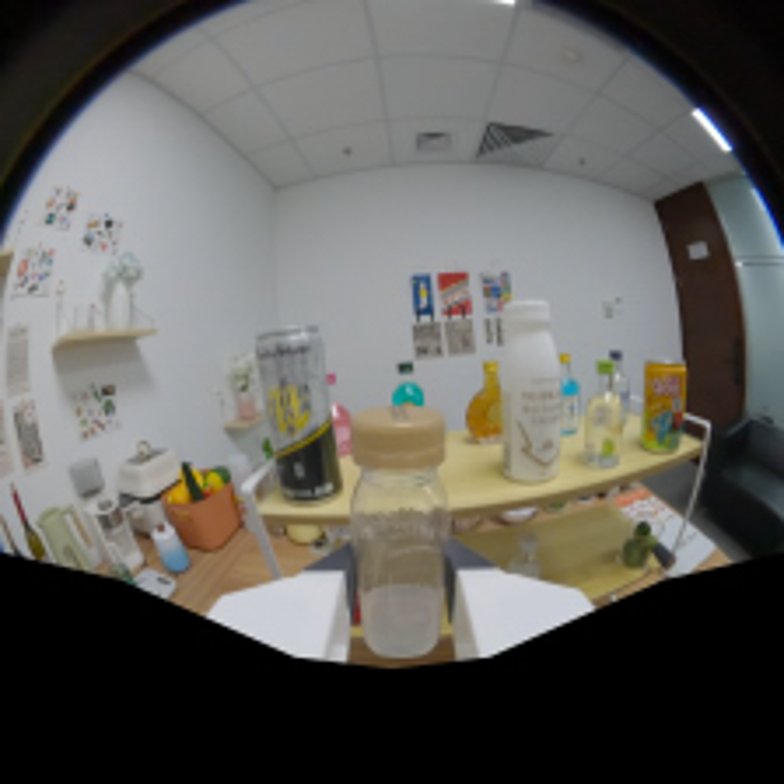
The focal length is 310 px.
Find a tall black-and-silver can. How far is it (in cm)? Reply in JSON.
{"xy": [299, 418], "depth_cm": 22.2}
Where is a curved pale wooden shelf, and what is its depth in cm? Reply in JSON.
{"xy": [596, 477], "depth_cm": 21.1}
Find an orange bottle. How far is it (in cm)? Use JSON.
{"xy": [484, 400], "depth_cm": 33.3}
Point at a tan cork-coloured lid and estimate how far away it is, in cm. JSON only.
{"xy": [400, 439], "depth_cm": 9.3}
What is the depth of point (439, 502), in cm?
10.2
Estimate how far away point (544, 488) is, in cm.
21.7
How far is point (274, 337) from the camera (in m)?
0.212
